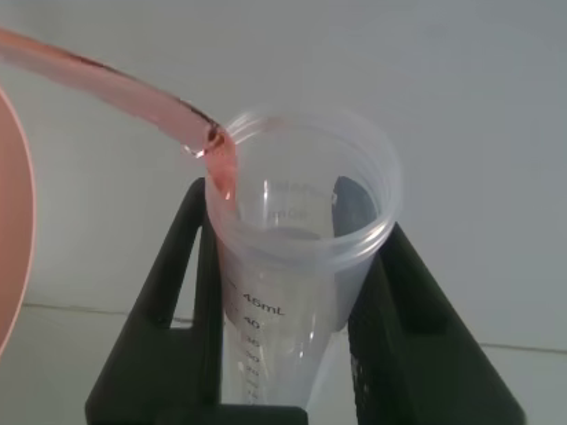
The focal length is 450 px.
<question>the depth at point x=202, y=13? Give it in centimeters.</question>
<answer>24.1 cm</answer>
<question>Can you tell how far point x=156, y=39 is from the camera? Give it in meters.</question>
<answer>0.247 m</answer>
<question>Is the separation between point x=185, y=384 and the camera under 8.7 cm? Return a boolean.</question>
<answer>true</answer>
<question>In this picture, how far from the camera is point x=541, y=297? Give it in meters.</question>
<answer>0.390 m</answer>
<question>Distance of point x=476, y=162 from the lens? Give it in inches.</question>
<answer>12.1 in</answer>
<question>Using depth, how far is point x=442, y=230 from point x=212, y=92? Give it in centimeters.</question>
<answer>19.5 cm</answer>
